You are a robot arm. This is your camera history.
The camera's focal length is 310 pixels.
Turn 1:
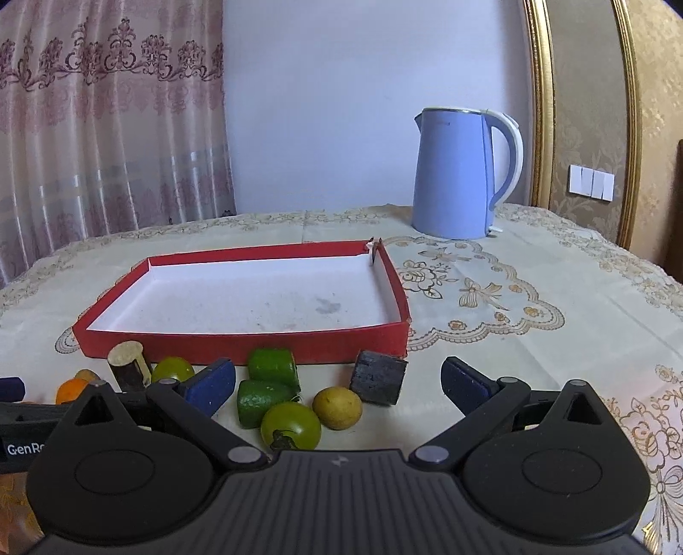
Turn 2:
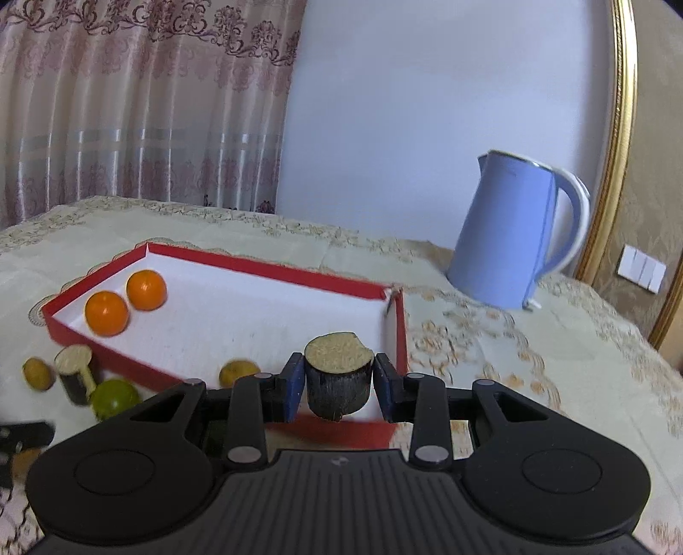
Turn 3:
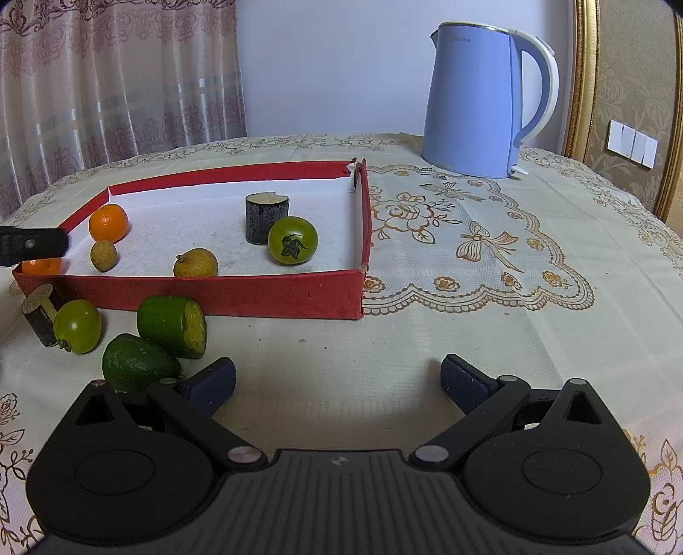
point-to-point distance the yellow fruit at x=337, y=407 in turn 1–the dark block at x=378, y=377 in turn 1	3.4 centimetres
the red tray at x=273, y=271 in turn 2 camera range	35.0 centimetres
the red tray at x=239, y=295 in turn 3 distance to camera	16.9 centimetres
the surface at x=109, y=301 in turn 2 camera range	23.0 centimetres
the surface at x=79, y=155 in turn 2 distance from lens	66.7 centimetres
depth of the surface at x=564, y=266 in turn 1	40.2 centimetres
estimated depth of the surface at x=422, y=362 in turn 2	29.5 centimetres
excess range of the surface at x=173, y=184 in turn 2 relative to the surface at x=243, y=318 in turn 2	63.1 centimetres
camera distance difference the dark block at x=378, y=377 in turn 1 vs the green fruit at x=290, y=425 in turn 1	4.0 centimetres
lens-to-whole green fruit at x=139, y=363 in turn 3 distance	12.7 centimetres
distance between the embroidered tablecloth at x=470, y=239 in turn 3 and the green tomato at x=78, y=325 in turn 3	29.9 centimetres
